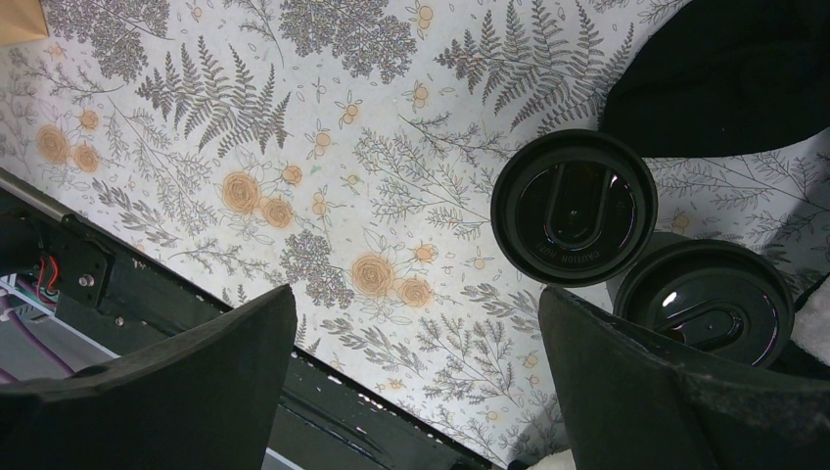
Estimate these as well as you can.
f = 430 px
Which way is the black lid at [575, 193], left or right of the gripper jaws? right
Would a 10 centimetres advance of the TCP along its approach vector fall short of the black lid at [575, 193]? no
